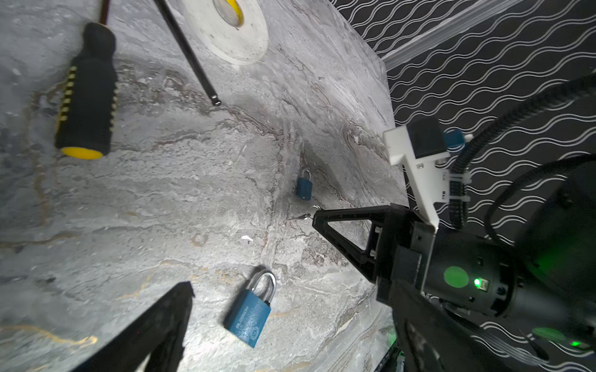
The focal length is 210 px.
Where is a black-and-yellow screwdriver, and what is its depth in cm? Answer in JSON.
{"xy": [85, 115], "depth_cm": 12.8}
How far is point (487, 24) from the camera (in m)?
0.578
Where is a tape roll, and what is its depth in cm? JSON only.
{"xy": [228, 25], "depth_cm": 24.5}
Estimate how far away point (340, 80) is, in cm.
45.3
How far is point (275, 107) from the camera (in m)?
0.292
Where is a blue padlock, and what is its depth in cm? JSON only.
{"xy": [245, 322], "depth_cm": 19.3}
